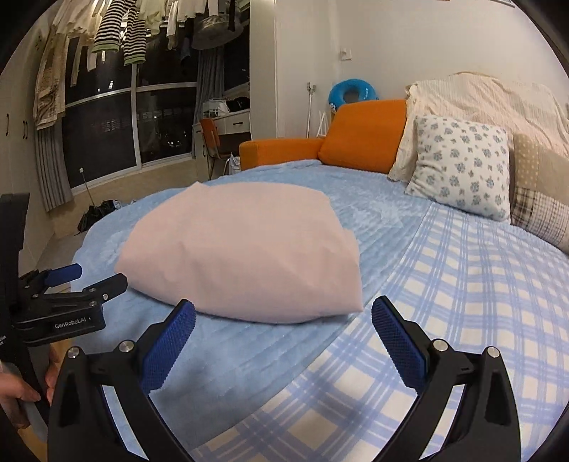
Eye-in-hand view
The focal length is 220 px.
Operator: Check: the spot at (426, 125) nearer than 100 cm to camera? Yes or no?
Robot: yes
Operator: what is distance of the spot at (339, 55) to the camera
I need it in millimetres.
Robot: approximately 1124 mm
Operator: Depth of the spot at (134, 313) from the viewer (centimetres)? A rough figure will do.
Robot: approximately 21 cm
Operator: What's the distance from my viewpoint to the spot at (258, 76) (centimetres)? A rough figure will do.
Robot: approximately 116 cm
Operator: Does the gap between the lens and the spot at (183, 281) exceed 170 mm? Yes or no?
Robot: yes
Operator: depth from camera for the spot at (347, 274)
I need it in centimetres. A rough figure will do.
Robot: approximately 21 cm
